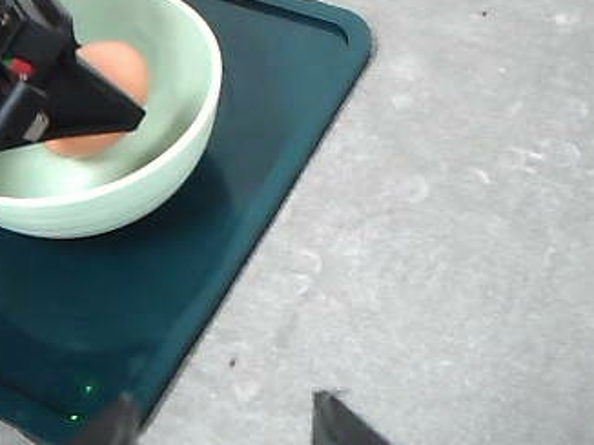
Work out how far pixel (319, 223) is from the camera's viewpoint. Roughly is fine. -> around 0.37 m
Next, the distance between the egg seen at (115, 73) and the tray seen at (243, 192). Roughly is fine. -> around 0.08 m
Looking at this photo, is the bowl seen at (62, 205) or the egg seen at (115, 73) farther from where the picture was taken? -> the egg
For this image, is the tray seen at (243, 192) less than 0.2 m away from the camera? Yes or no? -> no
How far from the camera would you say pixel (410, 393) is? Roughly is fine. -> around 0.32 m
